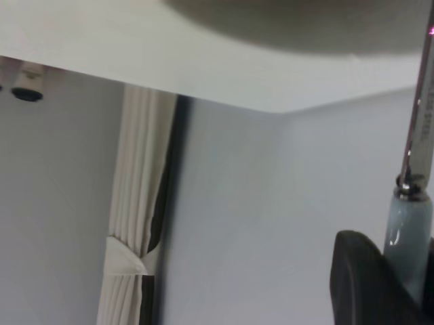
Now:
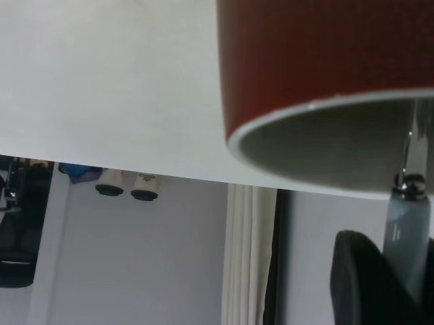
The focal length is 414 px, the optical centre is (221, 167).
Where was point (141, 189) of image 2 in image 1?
[23, 87]
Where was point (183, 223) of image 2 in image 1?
[72, 128]
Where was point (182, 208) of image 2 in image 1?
[72, 112]
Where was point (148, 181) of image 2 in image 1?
[32, 79]
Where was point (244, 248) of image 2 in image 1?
[138, 156]
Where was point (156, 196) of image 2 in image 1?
[40, 96]
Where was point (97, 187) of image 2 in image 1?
out of view
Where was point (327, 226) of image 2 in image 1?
[221, 138]
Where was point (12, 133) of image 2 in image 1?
out of view
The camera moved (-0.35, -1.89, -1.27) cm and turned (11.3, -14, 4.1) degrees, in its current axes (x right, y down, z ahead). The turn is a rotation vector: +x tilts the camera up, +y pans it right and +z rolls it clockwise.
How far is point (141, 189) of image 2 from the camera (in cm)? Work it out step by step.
Same point in image 1: (23, 87)
Lens distortion: small
Corrected for the turn = (23, 87) rotated by (-11.3, 14, -4.1) degrees = (137, 182)
Parallax in y = 182 − 189 = -7 px, too small to triangulate
Estimated depth ≈ 128.8 cm
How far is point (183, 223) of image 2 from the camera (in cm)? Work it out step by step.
Same point in image 1: (72, 128)
Lens distortion: small
Corrected for the turn = (72, 128) rotated by (-11.3, 14, -4.1) degrees = (180, 217)
Parallax in y = 217 − 223 = -6 px, too small to triangulate
Estimated depth ≈ 136.6 cm
